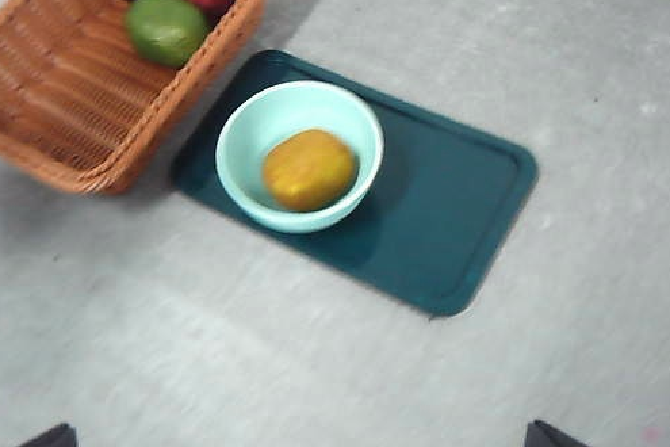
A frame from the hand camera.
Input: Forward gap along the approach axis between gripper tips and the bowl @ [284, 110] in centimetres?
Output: about 39.3 centimeters
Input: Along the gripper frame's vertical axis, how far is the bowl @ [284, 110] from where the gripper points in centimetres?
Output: up 3.4 centimeters
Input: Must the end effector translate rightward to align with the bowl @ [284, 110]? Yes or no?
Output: no
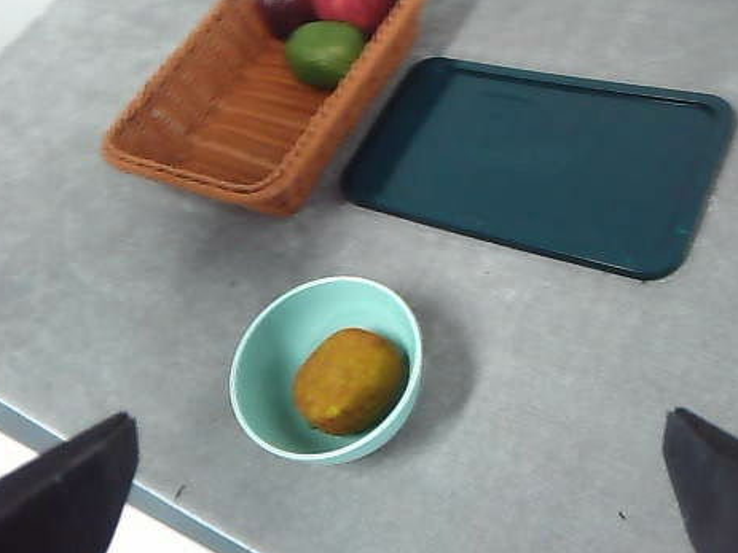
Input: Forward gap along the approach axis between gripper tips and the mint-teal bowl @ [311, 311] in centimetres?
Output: about 33.5 centimeters
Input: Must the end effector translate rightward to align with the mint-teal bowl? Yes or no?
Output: no
